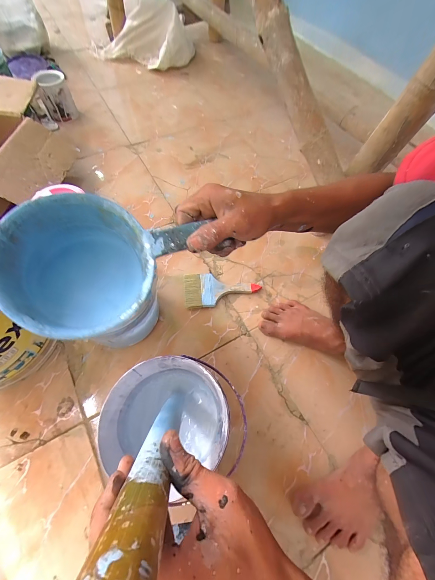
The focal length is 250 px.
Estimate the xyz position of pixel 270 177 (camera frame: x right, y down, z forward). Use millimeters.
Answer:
(190, -406, 889)

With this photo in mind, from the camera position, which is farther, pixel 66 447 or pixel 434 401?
pixel 66 447

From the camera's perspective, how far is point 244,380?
1.851ft

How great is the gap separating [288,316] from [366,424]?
283mm

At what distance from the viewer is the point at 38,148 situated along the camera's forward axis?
700mm

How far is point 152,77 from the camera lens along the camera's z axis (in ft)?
4.068

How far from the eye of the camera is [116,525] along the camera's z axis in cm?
12.0

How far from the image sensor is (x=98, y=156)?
2.894ft

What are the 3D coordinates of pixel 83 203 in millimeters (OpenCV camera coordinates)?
(-137, -88, 252)

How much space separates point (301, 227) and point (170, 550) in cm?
35.4

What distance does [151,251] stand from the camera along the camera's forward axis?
0.869 ft

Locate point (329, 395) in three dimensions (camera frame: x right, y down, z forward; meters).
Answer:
(0.253, 0.240, 0.561)

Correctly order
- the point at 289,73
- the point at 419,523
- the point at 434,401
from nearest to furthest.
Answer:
1. the point at 419,523
2. the point at 434,401
3. the point at 289,73

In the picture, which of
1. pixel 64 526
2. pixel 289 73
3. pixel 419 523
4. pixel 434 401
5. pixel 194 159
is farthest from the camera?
pixel 194 159

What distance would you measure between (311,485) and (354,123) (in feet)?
3.033

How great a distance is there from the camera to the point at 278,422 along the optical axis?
0.530 m

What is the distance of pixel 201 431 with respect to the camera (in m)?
0.466

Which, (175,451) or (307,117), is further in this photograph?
(307,117)

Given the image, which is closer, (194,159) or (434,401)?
(434,401)

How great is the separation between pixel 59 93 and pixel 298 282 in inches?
43.00

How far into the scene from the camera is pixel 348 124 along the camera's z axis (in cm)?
72.2

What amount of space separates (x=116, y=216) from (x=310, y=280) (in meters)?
0.569

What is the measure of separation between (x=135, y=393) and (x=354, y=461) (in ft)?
1.434
